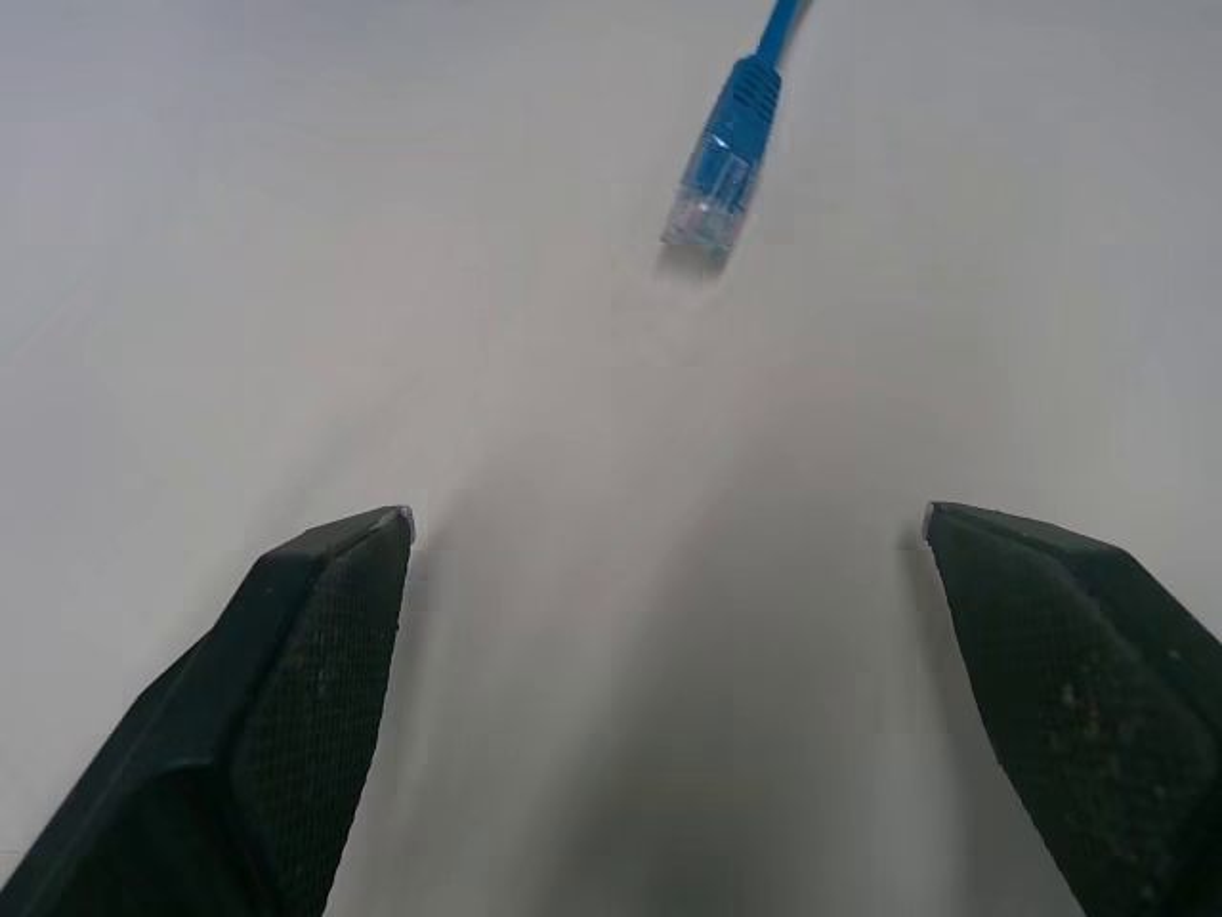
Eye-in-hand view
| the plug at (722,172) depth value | 13 cm |
